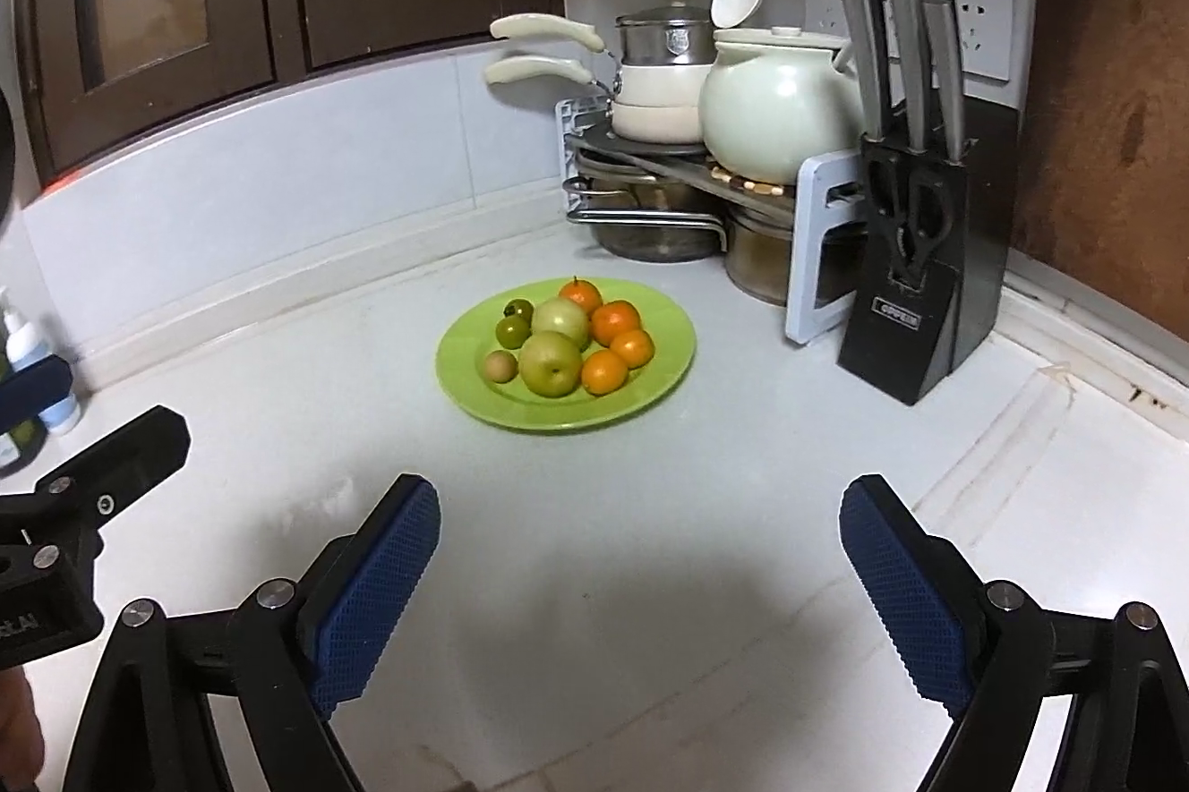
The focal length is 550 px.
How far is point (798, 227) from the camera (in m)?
0.409
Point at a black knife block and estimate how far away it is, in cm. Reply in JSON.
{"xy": [908, 337], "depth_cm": 38.7}
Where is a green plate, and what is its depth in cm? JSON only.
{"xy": [509, 406], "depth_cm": 40.8}
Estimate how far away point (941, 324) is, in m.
0.364
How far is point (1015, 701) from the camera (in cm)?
4.7
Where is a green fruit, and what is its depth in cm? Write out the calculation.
Position in the image: (550, 366)
Edge pixels: (550, 332), (550, 397)
Apparent size = 397 - 332 = 65 px
Real size: about 5.0 cm
Depth = focal length * real size / apparent size = 550 * 5.0 / 65 = 42.3 cm
